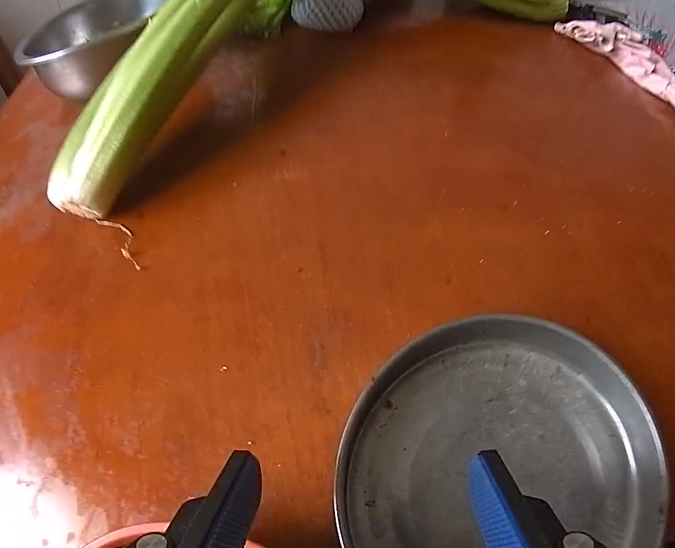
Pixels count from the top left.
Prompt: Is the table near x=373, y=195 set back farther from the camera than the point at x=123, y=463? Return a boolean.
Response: True

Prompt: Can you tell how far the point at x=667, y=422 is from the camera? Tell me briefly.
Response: The point at x=667, y=422 sits 0.160 m from the camera.

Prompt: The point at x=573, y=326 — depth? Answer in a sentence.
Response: In camera coordinates, the point at x=573, y=326 has a depth of 0.189 m.

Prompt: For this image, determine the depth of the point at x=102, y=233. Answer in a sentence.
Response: The image puts the point at x=102, y=233 at a depth of 0.215 m.

